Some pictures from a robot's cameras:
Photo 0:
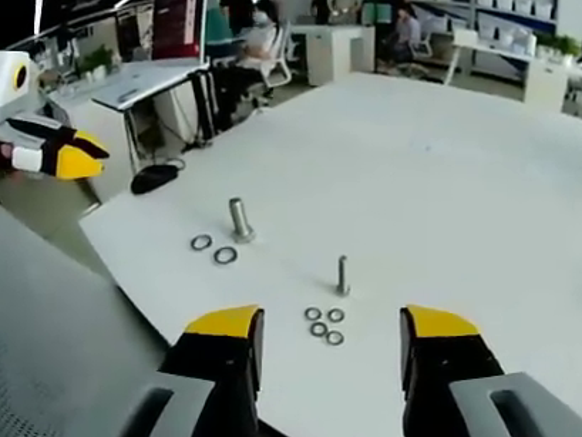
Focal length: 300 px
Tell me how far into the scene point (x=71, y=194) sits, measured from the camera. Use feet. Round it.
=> 7 feet
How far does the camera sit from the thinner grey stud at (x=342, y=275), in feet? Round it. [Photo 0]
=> 1 foot
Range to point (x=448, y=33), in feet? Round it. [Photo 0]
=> 13 feet
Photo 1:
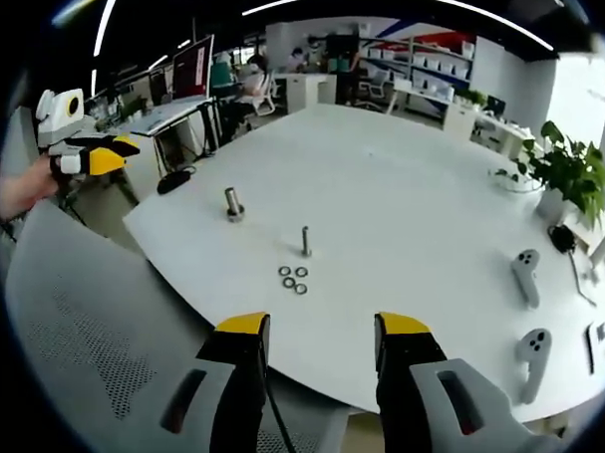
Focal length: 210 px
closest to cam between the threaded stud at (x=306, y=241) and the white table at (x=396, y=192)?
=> The threaded stud
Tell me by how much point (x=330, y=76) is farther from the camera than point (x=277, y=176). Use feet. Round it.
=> 9 feet
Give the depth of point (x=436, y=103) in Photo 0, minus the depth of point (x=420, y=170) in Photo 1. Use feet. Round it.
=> 1 foot
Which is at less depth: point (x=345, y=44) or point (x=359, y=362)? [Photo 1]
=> Point (x=359, y=362)
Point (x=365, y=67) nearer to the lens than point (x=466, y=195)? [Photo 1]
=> No
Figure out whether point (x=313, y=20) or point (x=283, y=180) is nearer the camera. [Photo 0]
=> Point (x=283, y=180)
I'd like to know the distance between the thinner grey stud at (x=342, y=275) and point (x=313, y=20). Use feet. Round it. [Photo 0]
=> 18 feet
